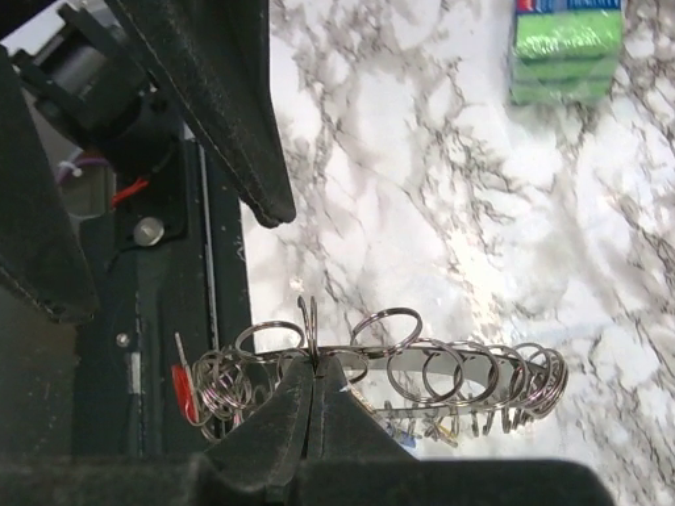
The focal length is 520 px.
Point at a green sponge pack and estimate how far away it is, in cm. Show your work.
Location: (567, 24)
Edges: (513, 42), (621, 42)
Apparent size = 621 - 513 = 108 px
Physical size: about 7.3 cm
Distance from the camera = focal length * physical size / apparent size = 520 * 7.3 / 108 = 35.1 cm
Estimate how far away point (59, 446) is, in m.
0.42
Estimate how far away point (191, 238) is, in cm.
46.0
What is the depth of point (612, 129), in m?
0.40
